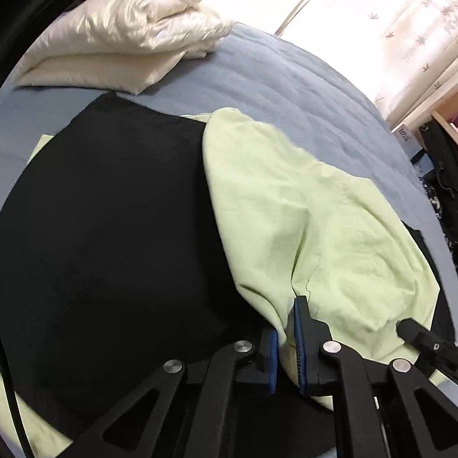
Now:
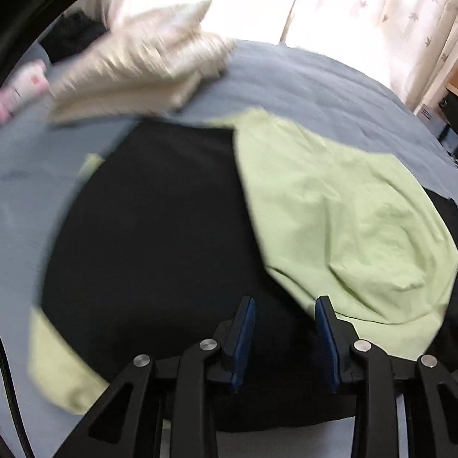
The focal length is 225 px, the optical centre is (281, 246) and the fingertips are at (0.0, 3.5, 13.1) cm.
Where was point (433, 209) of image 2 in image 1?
[410, 238]
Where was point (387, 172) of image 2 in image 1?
[363, 196]
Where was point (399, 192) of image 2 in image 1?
[376, 217]
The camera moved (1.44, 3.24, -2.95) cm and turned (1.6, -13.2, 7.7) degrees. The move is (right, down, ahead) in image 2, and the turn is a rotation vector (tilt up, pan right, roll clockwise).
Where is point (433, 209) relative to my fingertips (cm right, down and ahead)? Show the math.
Same point in image 1: (410, 238)
Lens distortion: too large to triangulate
Estimated depth ≈ 23.2 cm
Right of the camera ≈ 18.9 cm
Down from the camera ≈ -4.7 cm
Offset = (right, down, depth) - fingertips = (18.9, -4.7, 23.2) - (0.0, 3.5, 13.1) = (18.9, -8.2, 10.1) cm
Between the fingers? no
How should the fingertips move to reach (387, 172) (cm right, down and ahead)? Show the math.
Same point in image 1: (363, 196)
Lens distortion: too large to triangulate
Estimated depth ≈ 25.0 cm
Right of the camera ≈ 13.3 cm
Down from the camera ≈ -9.3 cm
Offset = (right, down, depth) - fingertips = (13.3, -9.3, 25.0) - (0.0, 3.5, 13.1) = (13.3, -12.8, 11.9) cm
Between the fingers? no
